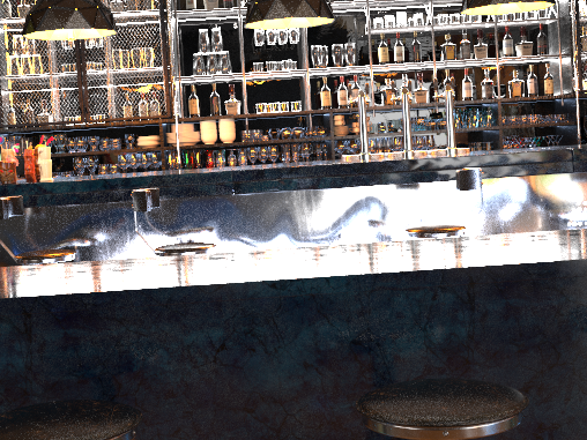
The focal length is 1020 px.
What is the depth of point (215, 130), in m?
8.98
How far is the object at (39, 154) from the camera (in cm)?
630.2
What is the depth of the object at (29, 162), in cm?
641.3
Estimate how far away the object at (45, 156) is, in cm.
617.7
